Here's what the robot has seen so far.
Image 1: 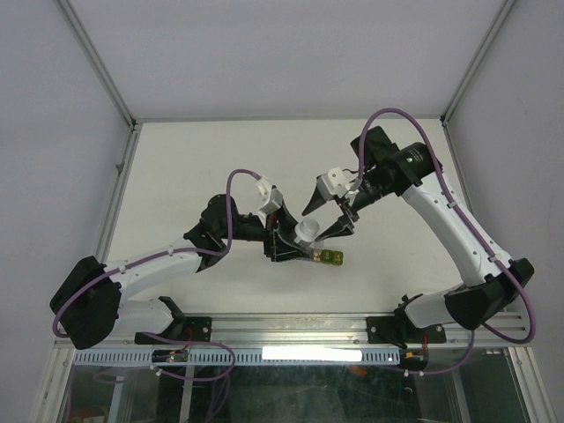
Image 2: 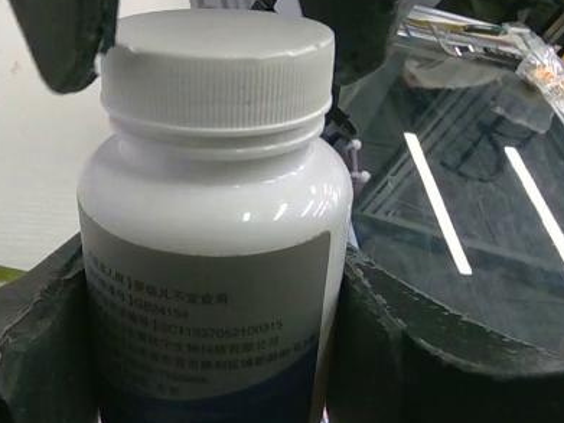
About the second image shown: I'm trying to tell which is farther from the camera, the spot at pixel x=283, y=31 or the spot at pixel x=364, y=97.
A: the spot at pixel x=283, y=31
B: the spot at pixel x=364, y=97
B
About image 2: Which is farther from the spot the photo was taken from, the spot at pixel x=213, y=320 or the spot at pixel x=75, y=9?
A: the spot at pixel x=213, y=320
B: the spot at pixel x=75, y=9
A
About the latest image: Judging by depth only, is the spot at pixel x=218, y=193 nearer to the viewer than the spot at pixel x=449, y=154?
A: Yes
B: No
A
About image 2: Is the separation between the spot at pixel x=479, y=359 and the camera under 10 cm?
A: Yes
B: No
A
